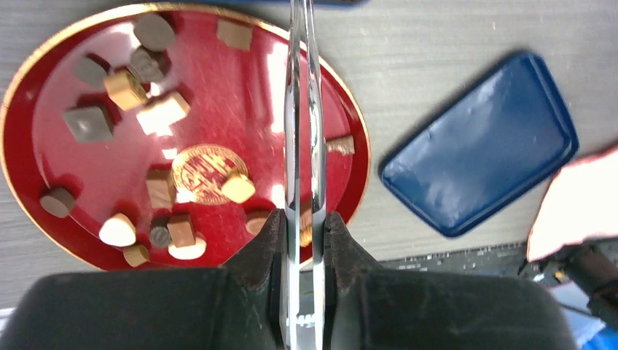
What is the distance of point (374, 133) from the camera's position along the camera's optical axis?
31.1 centimetres

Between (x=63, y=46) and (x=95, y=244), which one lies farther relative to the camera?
(x=95, y=244)

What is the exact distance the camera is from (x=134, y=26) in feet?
0.66

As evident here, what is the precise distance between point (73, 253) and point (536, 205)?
55.8 centimetres

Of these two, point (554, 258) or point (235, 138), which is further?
point (554, 258)

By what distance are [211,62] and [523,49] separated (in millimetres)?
276

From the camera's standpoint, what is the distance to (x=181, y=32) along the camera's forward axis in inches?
8.77

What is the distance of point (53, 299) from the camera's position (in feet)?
0.10

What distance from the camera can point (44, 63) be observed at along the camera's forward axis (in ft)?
0.68

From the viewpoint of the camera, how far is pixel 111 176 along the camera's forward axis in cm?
28.6

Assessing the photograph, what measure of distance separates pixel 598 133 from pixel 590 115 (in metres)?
0.04

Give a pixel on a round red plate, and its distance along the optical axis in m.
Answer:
(240, 87), 0.257 m

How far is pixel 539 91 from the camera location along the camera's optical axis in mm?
313

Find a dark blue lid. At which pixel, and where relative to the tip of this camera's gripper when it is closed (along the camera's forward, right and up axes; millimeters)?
[478, 154], offset (200, 192, 43)

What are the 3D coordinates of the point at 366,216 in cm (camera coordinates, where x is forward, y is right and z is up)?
(38.3, 7.0, -4.7)

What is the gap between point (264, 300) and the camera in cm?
5.7

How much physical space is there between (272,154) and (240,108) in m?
0.06

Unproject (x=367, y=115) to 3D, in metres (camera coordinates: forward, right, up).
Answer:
(0.297, 0.056, 0.058)

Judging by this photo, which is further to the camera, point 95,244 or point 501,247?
point 501,247
